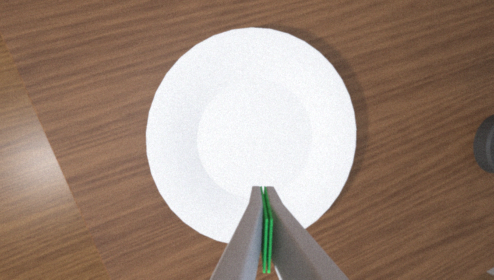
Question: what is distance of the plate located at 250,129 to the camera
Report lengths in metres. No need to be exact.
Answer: approximately 0.31 metres

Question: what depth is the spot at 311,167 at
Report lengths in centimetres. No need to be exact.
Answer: approximately 33 centimetres

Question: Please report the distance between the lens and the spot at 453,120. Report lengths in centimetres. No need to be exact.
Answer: approximately 38 centimetres

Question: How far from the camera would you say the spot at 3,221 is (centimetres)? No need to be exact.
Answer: approximately 90 centimetres

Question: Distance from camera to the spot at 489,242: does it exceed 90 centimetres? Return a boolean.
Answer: false

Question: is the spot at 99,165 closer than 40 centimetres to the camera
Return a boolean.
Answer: true

